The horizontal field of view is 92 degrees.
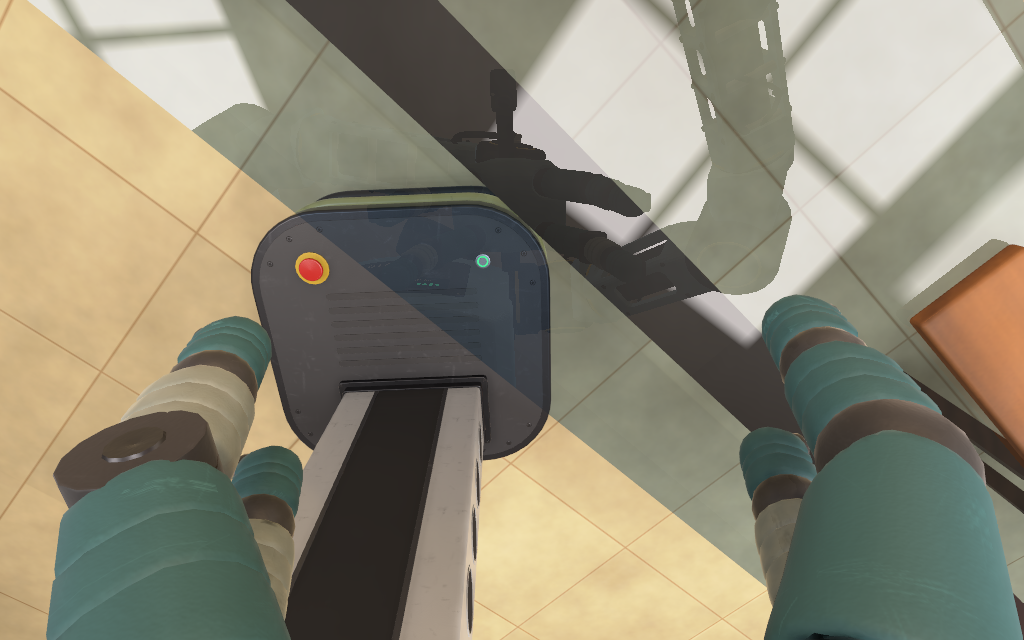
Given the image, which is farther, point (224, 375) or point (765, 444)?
point (765, 444)

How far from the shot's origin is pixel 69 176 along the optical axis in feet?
2.92

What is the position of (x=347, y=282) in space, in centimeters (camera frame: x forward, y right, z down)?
(72.0, -23.8, -5.4)

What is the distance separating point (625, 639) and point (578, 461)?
0.65 m

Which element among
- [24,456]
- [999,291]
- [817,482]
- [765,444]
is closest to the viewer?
[817,482]

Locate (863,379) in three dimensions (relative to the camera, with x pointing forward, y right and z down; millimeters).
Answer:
(78, 55, 9)

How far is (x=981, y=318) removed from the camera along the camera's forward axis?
0.20 meters

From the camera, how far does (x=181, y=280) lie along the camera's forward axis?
971mm

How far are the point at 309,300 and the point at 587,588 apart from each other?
1.07m

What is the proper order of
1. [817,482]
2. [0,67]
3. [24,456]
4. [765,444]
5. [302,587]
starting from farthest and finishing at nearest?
[24,456] → [0,67] → [302,587] → [765,444] → [817,482]

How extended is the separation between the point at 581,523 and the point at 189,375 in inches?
50.05

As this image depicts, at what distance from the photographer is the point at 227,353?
10.0 cm

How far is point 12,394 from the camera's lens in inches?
41.99

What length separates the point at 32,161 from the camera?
2.889 ft

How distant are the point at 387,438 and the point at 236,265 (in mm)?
543

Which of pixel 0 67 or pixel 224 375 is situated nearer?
pixel 224 375

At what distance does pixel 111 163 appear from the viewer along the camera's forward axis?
884 mm

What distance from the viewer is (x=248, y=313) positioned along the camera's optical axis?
100.1cm

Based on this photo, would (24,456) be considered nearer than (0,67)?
No

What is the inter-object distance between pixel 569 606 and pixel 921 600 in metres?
1.52

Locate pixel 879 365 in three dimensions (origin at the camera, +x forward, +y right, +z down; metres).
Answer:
(0.082, 0.061, 0.008)

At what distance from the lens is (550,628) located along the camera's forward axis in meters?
1.39

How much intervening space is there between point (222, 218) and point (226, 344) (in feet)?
3.19
